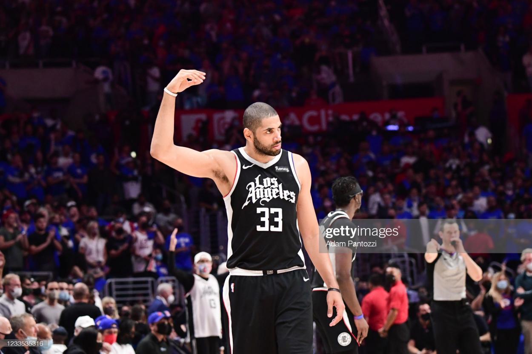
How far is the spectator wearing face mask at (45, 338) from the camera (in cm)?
932.8
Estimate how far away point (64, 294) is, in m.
11.812
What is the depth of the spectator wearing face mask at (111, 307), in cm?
1190.6
